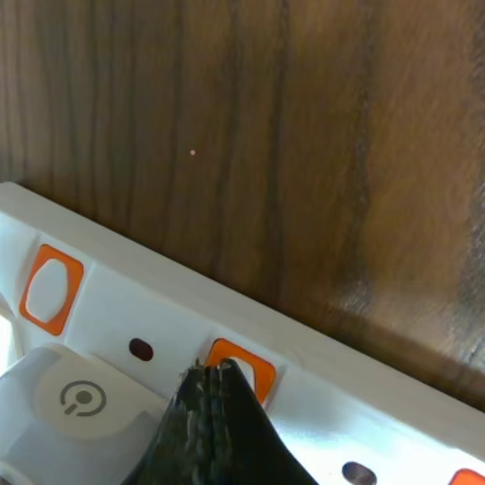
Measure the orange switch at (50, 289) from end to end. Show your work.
Physical span ≈ 2.1 cm
Endpoints: (37, 325), (63, 254)
Apparent span = √((63 - 37)² + (325 - 254)²) = 76 px
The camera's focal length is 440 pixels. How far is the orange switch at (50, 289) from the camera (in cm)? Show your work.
Depth = focal length · physical span / apparent span = 440 · 2.1 / 76 = 12.2 cm
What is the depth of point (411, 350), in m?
0.103
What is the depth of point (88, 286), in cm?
11.4
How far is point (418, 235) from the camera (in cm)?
9.4
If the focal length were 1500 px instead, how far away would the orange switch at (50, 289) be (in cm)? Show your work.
Depth = focal length · physical span / apparent span = 1500 · 2.1 / 76 = 41.4 cm
